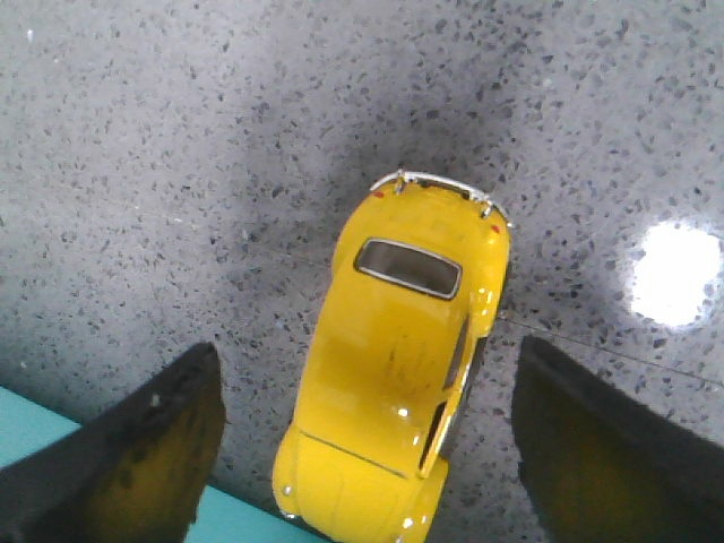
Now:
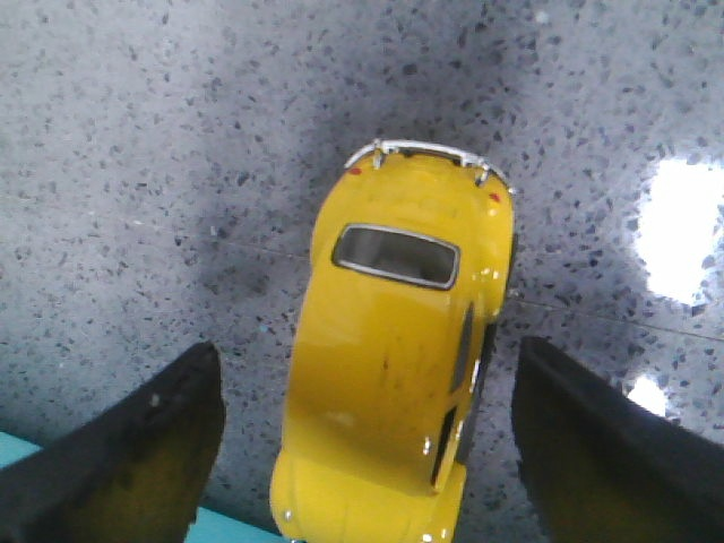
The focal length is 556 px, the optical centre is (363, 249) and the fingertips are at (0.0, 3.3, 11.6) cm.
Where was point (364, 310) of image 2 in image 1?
[377, 310]
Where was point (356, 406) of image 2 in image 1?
[362, 391]
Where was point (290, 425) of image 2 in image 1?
[300, 406]
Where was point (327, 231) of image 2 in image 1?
[351, 242]
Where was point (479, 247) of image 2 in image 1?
[478, 268]
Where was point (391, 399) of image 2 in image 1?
[393, 387]
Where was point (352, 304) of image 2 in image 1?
[366, 305]
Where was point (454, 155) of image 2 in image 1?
[464, 190]
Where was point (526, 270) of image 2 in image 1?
[516, 295]
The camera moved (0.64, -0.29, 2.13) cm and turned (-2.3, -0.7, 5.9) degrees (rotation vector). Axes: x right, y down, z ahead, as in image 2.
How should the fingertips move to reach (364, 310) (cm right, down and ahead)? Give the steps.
Same point in image 1: (377, 310)
Lens distortion: small
With the camera's turn undone = (377, 310) rotated by (2.3, 0.7, -5.9) degrees = (389, 285)
Shift in x = 389 - 364 = 25 px
Pixels from centre = 389 - 363 = 26 px
Depth = (focal length · move right - pixels from centre · move ahead) / shift = (556 · 0.64 - 26 · 2.13) / 25 = (355.84 - 55.38) / 25 = 300.46 / 25 = 12.0 cm
Right of the camera = (x - centre x) · depth / focal length = (364 - 363) · 12.0 / 556 = 0.0 cm
Down from the camera = (y - centre y) · depth / focal length = (310 - 249) · 12.0 / 556 = 1.3 cm
From the fingertips = (right, down, depth) - fingertips = (0.0, 1.3, 12.0) - (0.0, 3.3, 11.6) = (0.0, -2.0, 0.4) cm
Would closing now pinch that exact spot? maybe
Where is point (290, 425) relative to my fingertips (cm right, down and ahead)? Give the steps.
Same point in image 1: (300, 406)
Lens distortion: small
With the camera's turn undone = (300, 406) rotated by (2.3, 0.7, -5.9) degrees = (323, 387)
Shift in y = 387 - 425 = -38 px
Pixels from centre = 387 - 249 = 138 px
Depth = (focal length · move down - pixels from centre · move ahead) / shift = (556 · (-0.29) - 138 · 2.13) / (-38) = (-161.24 - 293.94) / (-38) = -455.18 / (-38) = 12.0 cm
Right of the camera = (x - centre x) · depth / focal length = (290 - 363) · 12.0 / 556 = -1.6 cm
Down from the camera = (y - centre y) · depth / focal length = (425 - 249) · 12.0 / 556 = 3.8 cm
From the fingertips = (right, down, depth) - fingertips = (-1.6, 3.8, 12.0) - (0.0, 3.3, 11.6) = (-1.6, 0.5, 0.4) cm
Would closing now pinch that exact spot? yes
